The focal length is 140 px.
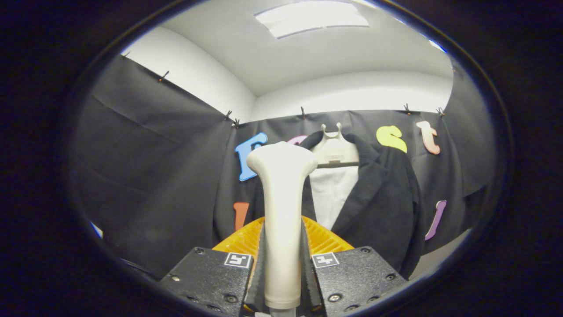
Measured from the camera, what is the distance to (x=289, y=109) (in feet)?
4.539

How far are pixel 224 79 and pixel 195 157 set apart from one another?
4.115 ft

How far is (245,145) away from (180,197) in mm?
578

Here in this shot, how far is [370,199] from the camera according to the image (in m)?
0.218

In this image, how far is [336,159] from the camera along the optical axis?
1.035 feet

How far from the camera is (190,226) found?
53.3cm

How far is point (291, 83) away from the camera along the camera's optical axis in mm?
1593

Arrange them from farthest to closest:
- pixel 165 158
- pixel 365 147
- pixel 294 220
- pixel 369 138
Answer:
pixel 369 138 → pixel 165 158 → pixel 365 147 → pixel 294 220

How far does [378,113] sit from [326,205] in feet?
2.907

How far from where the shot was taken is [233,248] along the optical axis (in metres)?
0.077

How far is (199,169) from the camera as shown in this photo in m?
0.706

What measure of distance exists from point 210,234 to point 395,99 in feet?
5.662

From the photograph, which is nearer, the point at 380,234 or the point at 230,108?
the point at 380,234

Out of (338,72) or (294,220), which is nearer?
(294,220)

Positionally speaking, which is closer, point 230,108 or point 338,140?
point 338,140

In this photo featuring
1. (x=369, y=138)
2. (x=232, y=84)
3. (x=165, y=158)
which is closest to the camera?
(x=165, y=158)

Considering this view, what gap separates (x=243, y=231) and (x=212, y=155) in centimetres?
83.5

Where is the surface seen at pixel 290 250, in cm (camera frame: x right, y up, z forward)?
(0.4, -8.4, 9.4)

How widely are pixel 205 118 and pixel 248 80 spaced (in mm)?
1161

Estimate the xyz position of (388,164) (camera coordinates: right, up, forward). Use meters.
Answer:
(0.223, -0.009, 0.248)

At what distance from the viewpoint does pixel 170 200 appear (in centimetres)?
48.8

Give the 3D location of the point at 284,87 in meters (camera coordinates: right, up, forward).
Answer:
(-0.016, 1.125, 1.666)

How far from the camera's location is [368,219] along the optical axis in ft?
0.678
